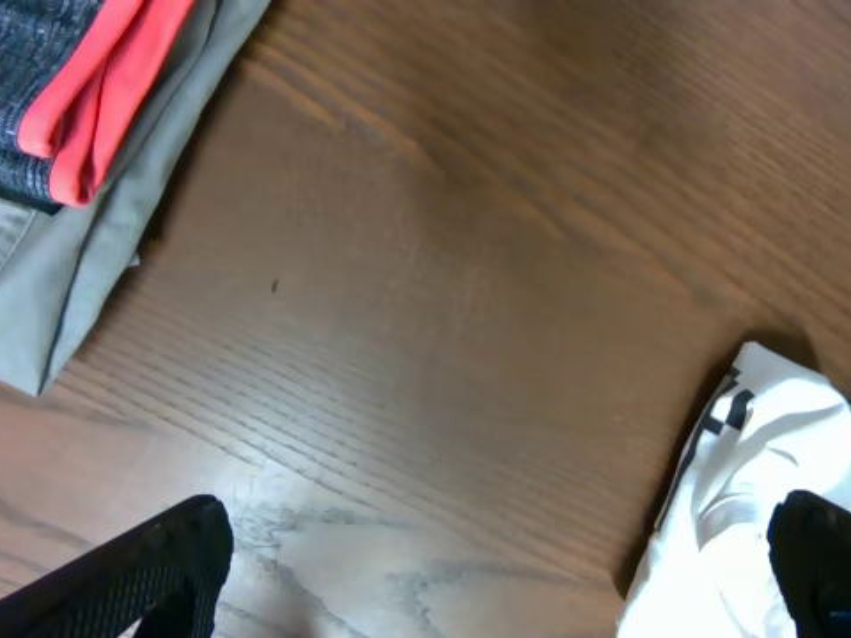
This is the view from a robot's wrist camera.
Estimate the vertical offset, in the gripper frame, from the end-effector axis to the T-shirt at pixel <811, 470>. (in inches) down 5.1 inches
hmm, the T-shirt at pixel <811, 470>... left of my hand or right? right
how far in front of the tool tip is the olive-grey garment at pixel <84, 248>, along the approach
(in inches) approx. 6.7 inches
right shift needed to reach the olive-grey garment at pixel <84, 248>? nope
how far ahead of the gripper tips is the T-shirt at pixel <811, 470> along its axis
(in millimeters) approx. 163 millimeters
